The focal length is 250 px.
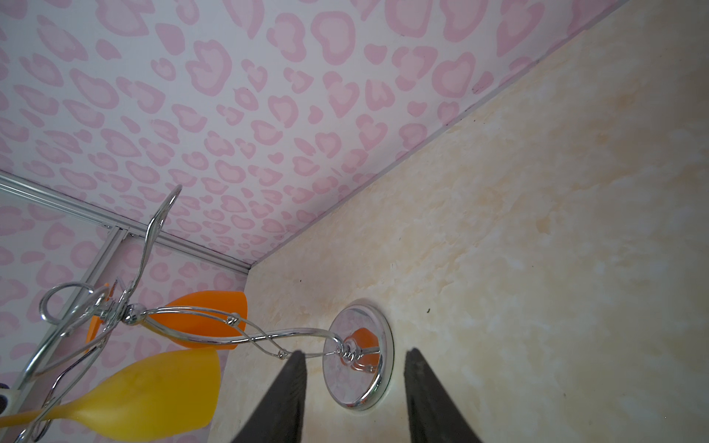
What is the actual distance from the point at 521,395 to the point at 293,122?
0.533 meters

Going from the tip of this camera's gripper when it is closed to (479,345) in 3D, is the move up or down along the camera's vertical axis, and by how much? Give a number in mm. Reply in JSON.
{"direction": "down", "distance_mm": 85}

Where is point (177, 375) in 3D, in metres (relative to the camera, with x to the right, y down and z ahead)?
(-0.190, 0.156, 0.270)

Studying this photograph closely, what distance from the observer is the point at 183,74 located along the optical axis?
0.447 meters

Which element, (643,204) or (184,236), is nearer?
(643,204)

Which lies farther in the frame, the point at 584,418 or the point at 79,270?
the point at 79,270

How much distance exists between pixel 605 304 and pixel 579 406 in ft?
0.296

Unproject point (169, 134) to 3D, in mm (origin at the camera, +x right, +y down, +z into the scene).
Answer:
(-399, -181, 542)

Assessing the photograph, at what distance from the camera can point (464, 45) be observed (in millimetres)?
400

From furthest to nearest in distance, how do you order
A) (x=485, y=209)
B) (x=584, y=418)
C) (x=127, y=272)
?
(x=127, y=272), (x=485, y=209), (x=584, y=418)

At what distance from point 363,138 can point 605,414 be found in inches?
19.63

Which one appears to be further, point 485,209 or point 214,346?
point 485,209

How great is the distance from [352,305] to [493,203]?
0.274 meters

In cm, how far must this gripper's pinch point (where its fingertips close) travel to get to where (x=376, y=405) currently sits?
32.8

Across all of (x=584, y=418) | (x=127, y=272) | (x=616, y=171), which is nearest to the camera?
(x=584, y=418)

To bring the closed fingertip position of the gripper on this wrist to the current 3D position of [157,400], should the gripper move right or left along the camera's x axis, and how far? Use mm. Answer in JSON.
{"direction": "left", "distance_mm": 194}

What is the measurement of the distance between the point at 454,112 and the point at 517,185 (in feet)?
0.710

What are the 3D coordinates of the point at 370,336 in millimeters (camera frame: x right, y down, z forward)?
(29, 167, 390)

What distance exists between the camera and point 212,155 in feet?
1.903

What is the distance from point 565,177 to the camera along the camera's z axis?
30.0cm

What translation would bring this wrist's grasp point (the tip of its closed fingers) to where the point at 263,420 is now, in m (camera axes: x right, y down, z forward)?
(-0.021, -0.004, -0.032)

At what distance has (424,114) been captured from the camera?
19.46 inches

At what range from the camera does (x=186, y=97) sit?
47.9cm

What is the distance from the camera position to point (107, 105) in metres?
0.495

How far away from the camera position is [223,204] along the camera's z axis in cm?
71.0

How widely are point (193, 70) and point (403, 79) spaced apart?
1.232 ft

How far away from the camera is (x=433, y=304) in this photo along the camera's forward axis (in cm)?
35.5
